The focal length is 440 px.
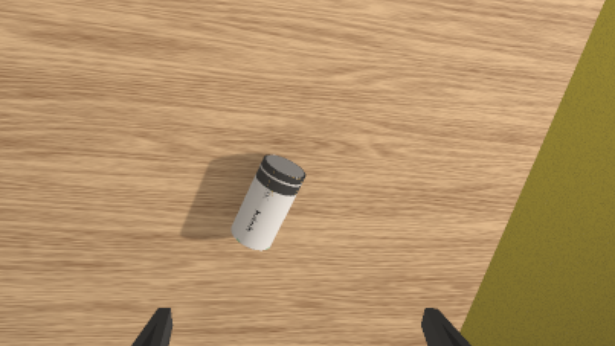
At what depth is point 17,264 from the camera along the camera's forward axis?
0.25m

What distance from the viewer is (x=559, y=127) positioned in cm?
121.1

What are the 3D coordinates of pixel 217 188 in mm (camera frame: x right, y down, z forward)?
(-54, 9, 257)

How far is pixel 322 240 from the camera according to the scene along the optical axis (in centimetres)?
29.5

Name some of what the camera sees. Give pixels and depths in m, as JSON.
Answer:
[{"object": "battery", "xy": [267, 201], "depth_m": 0.241}]

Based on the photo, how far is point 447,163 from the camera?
0.29 meters

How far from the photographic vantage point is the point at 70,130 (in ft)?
0.72

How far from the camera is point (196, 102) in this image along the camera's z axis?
23.0 centimetres

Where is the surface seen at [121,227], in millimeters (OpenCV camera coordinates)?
(-111, 33, 253)

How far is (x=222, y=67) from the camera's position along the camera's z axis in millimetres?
225

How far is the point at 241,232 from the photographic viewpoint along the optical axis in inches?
9.85
